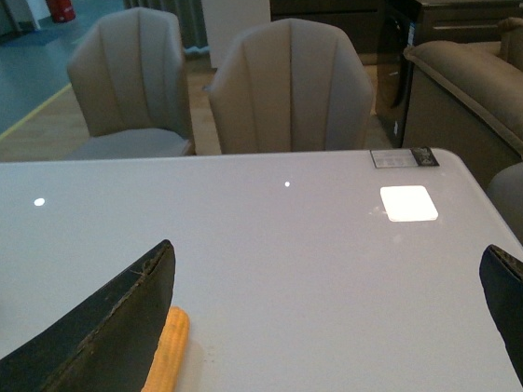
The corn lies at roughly three hundred ninety-six millimetres from the camera.
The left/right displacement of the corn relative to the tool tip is one hundred forty-six millimetres to the left.
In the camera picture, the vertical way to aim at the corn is down.
